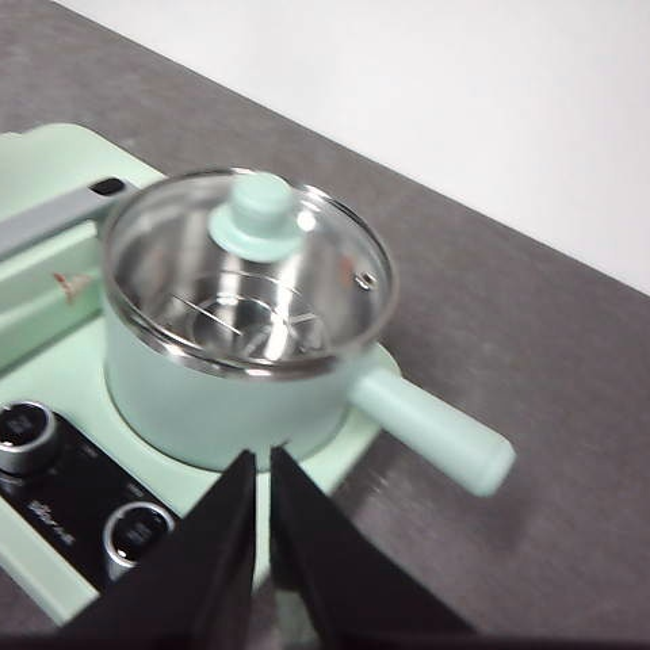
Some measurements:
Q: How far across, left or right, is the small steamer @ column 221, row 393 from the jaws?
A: 1.9cm to the left, more or less.
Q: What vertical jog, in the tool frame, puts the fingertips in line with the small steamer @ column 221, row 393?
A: Move 6.1cm down.
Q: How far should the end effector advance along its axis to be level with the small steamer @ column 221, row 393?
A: The small steamer @ column 221, row 393: 14.9cm.
